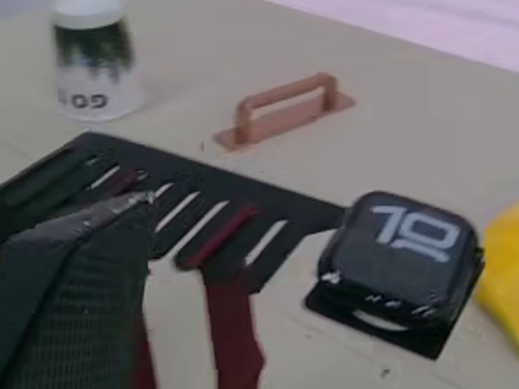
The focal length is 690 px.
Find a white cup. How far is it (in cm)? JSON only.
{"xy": [95, 64], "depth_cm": 57.5}
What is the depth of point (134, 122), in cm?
58.5
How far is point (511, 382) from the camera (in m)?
0.356
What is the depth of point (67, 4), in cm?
57.8
